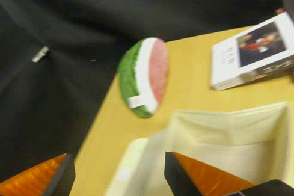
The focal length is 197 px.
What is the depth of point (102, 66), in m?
1.054
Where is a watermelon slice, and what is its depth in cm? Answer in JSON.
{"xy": [143, 76], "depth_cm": 54.3}
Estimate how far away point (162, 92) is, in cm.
57.1
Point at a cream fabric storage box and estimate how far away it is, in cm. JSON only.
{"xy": [229, 141], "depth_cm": 32.8}
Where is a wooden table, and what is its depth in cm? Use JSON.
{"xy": [193, 93], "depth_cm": 54.1}
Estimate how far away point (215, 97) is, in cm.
48.6
